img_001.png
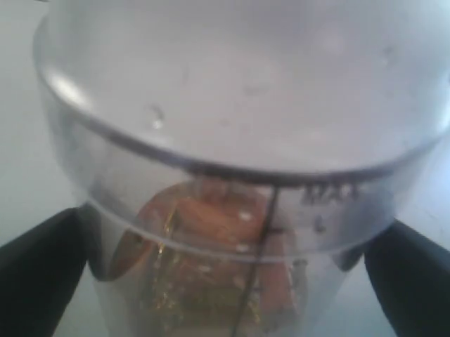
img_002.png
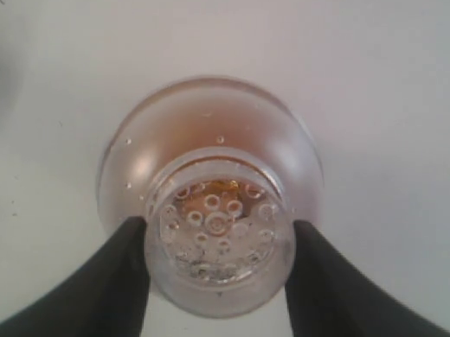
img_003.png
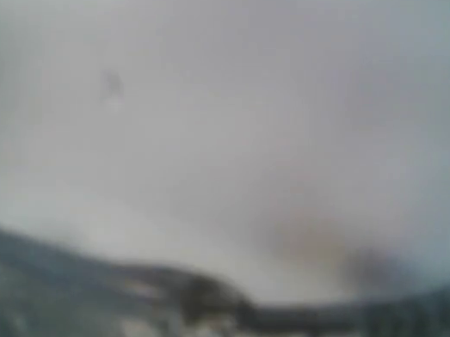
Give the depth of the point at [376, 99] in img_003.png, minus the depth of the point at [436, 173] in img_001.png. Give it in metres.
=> -0.087
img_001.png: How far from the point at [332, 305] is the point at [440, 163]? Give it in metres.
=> 0.181
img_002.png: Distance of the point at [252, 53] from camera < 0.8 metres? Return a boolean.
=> true
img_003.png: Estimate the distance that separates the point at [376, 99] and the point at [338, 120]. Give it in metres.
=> 0.020
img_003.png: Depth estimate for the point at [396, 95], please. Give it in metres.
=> 0.200
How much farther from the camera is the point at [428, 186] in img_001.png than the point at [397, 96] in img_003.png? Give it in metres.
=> 0.073
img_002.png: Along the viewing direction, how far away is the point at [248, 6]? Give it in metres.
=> 0.313
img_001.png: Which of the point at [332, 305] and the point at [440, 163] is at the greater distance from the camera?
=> point at [440, 163]
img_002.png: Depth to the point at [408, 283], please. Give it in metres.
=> 0.329
